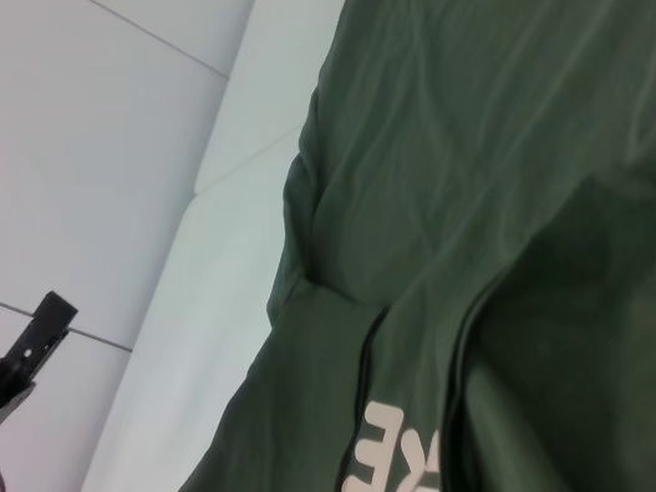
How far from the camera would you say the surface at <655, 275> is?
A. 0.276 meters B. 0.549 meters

A

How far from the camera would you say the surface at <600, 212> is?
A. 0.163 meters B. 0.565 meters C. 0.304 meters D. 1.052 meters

C

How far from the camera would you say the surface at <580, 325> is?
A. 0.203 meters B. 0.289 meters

B

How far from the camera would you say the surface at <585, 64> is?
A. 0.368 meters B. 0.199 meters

A

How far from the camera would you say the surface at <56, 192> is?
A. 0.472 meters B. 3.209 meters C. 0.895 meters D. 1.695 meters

C

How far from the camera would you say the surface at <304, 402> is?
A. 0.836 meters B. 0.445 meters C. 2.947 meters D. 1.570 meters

B

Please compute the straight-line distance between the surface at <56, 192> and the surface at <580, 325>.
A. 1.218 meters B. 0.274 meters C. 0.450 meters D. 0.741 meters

D

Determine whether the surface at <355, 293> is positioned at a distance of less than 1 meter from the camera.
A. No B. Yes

B

